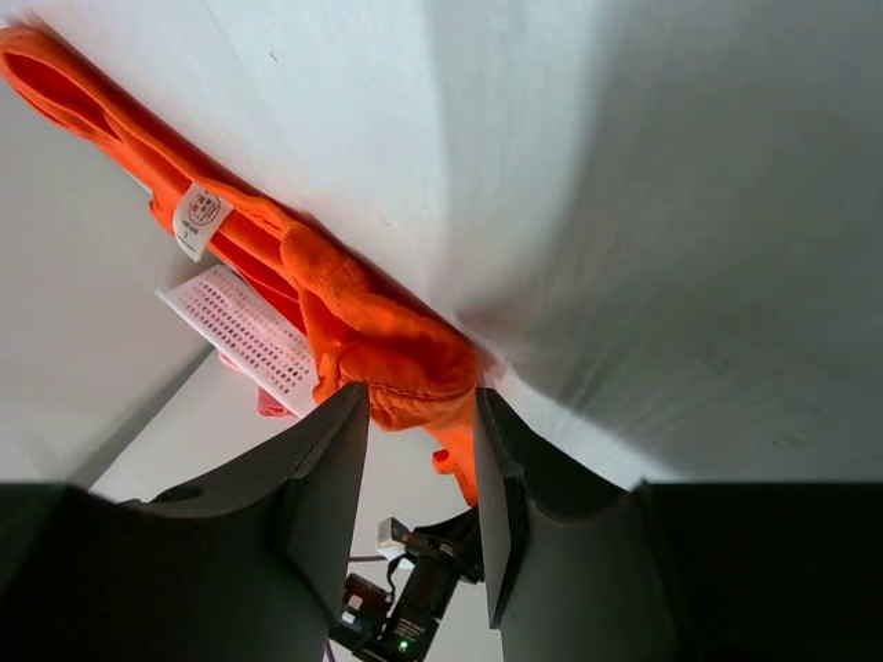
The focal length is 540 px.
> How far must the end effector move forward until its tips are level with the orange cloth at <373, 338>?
0.024 m
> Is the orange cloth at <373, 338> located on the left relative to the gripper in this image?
yes
